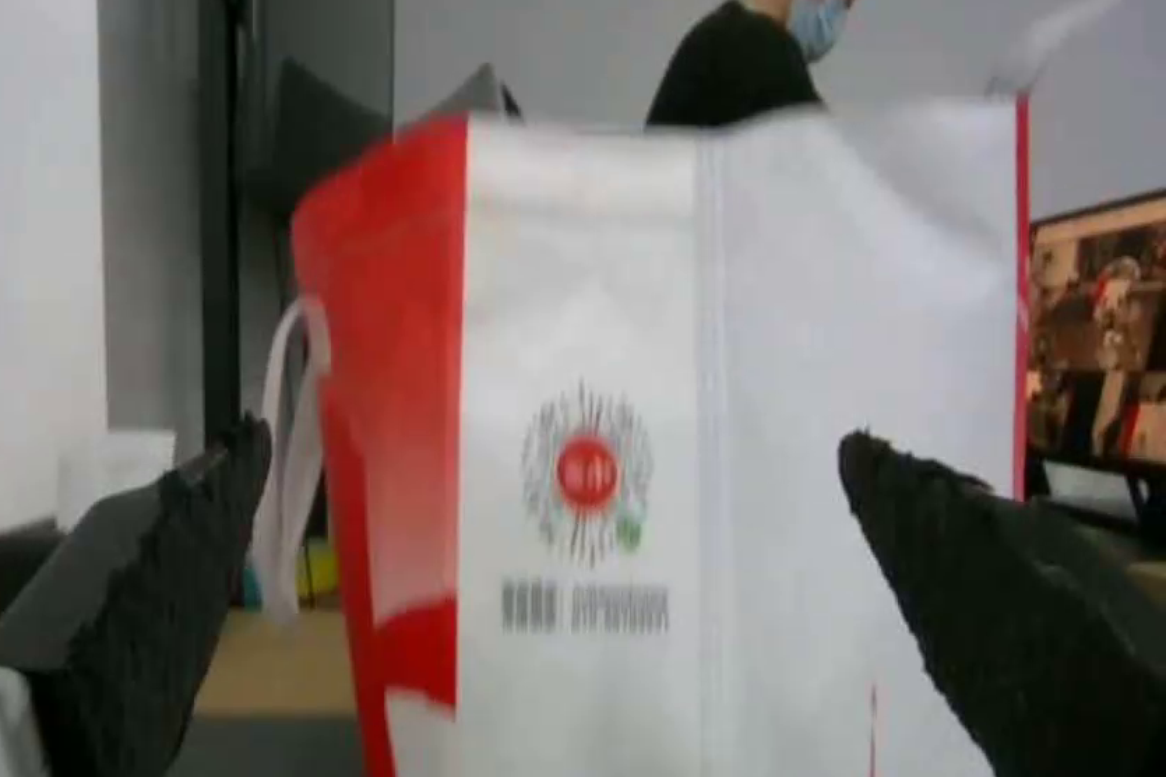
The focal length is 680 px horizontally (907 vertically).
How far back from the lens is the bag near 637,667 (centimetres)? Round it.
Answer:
23 cm
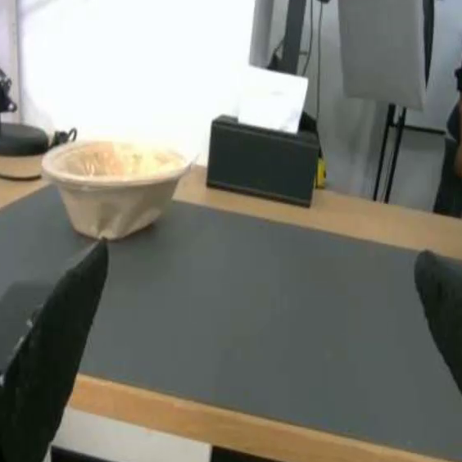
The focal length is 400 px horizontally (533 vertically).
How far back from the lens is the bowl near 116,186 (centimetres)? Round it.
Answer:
43 cm
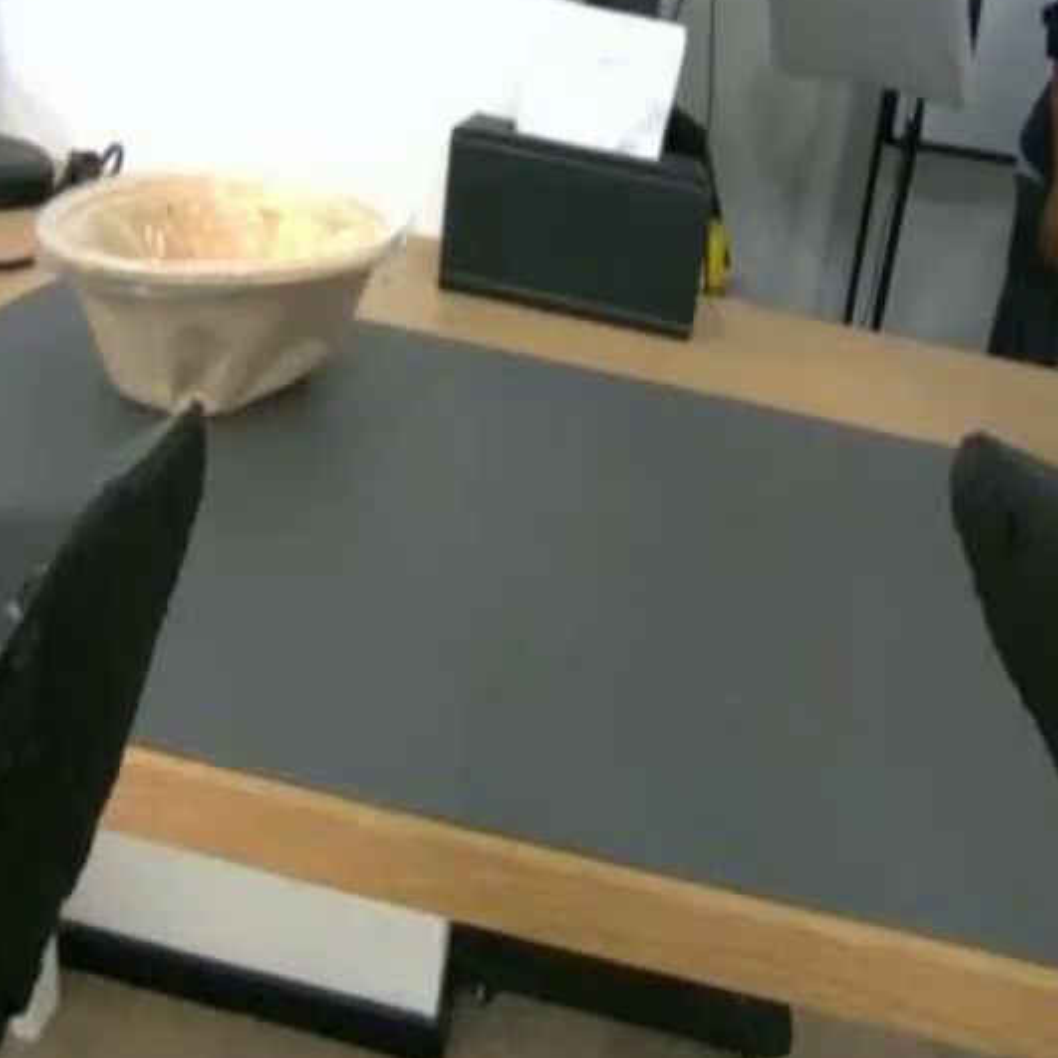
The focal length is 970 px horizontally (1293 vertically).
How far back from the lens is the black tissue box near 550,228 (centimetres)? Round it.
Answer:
73 cm
